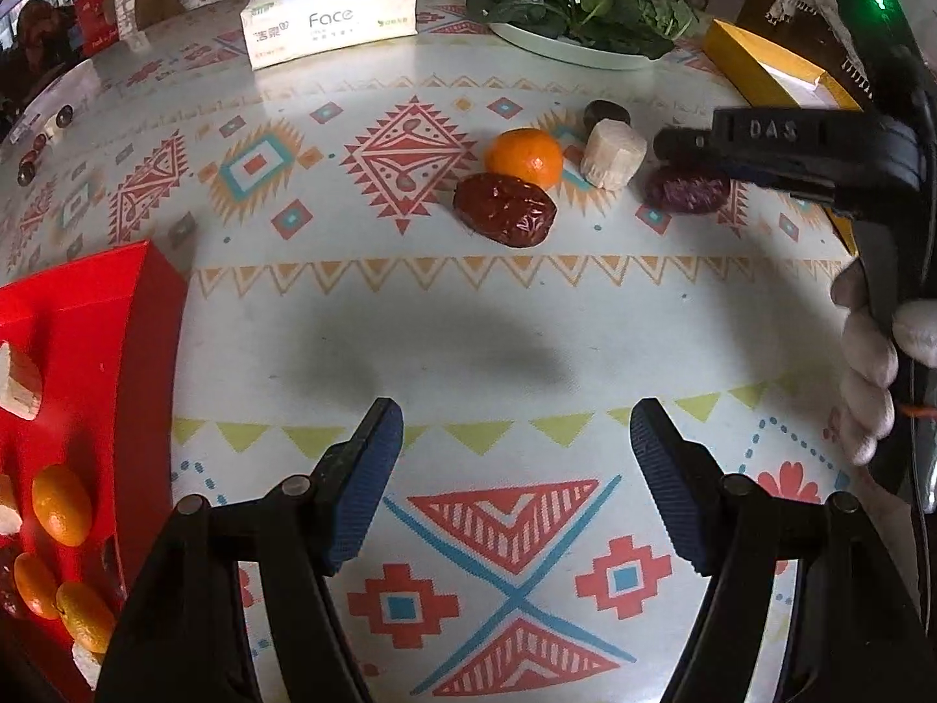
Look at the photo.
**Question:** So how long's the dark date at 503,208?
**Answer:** 43 millimeters

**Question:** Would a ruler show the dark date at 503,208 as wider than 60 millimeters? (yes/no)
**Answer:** no

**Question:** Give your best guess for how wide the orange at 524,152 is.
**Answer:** 34 millimeters

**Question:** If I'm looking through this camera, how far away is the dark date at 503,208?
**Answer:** 159 millimeters

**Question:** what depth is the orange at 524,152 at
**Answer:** 168 millimeters

